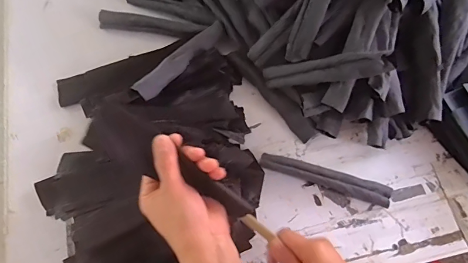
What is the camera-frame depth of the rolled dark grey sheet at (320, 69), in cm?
52.6
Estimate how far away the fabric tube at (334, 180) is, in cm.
54.0
